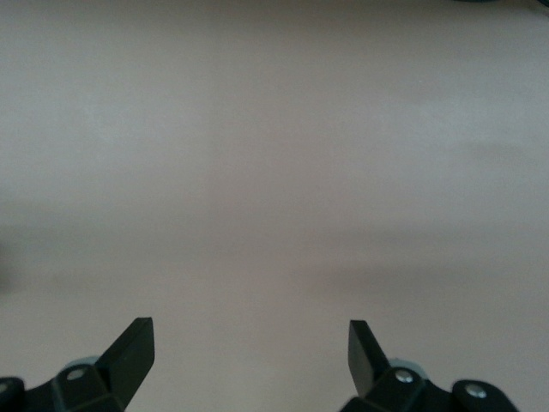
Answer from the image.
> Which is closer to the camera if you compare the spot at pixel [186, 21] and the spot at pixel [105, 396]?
The spot at pixel [105, 396]
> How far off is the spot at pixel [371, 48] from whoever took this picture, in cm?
Around 54.3 centimeters
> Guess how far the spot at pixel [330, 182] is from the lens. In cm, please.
Around 57.0 centimeters
